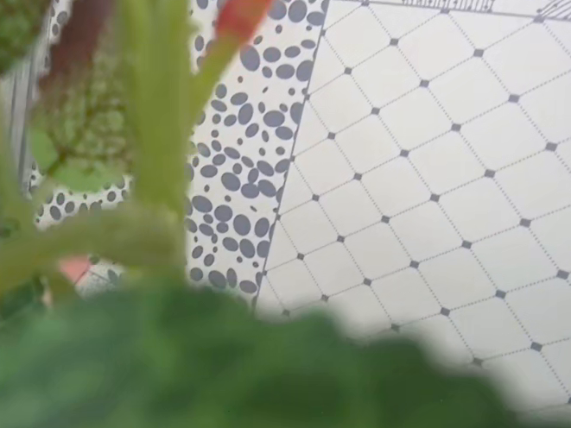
### Distance of the spot at pixel (567, 383) relative to the spot at pixel (552, 156), in inches? Digits only.
6.3

### i need the depth for the spot at pixel (245, 116)
(Unit: inches) Digits only.
23.9

### How far does the camera sit from the spot at pixel (552, 156), in inches? Digits only.
19.4

### In three-dimensional space, how far apart are the spot at pixel (562, 338) and the spot at pixel (422, 308), in inches? Digits only.
4.0

### Hey, which is nearer the camera, the spot at pixel (327, 45) or the spot at pixel (562, 338)?
spot at pixel (562, 338)

### how far between the spot at pixel (245, 116) and the spot at pixel (466, 186)
(Unit: inches) Digits only.
8.6

